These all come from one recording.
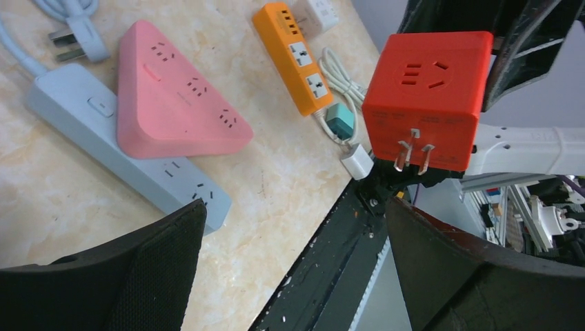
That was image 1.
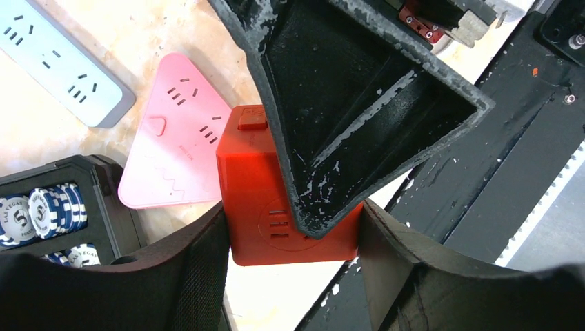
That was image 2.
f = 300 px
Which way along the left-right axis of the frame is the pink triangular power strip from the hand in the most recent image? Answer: Left.
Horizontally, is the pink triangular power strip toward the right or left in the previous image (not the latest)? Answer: Left.
